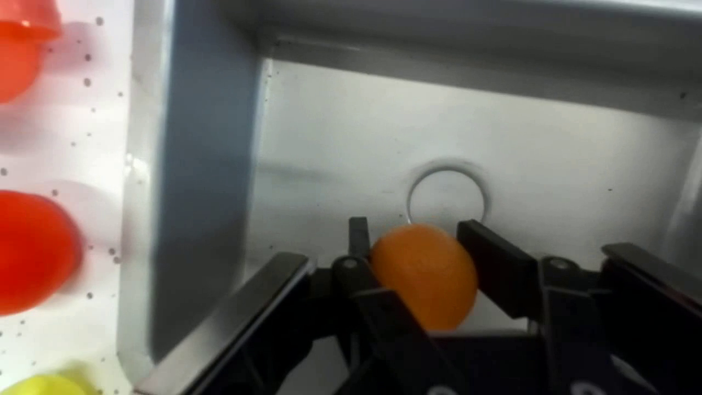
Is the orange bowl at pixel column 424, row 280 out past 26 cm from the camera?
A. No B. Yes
A
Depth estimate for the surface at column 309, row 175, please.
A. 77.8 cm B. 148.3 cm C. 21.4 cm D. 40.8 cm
C
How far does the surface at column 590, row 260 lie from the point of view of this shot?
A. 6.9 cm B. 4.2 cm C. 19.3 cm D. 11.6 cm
C
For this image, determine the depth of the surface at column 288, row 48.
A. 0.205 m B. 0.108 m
A
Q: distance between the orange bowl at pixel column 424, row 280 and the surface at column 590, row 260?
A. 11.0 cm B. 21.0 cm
A
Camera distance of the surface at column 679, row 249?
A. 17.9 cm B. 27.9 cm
A
